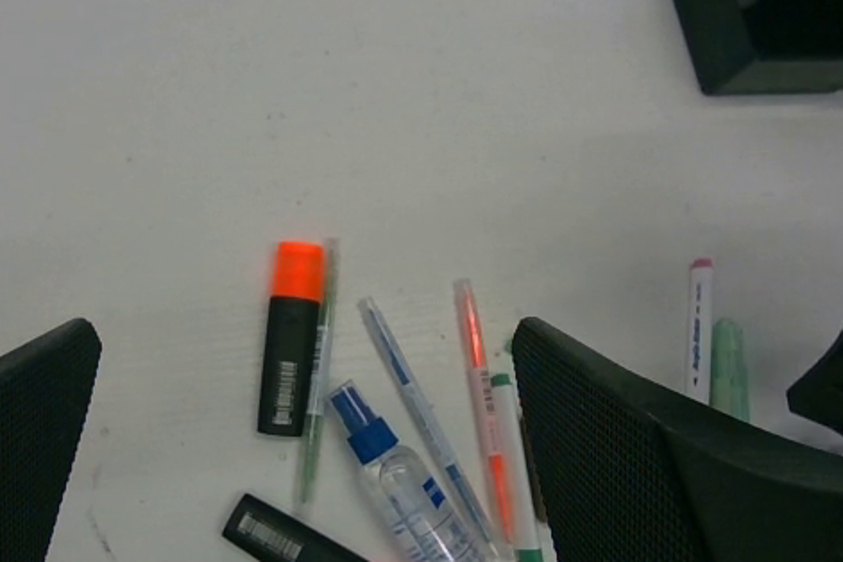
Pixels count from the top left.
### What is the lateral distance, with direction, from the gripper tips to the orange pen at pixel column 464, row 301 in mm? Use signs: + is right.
83

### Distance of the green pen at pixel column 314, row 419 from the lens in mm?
365

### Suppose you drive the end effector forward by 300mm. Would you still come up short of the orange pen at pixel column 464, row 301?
nope

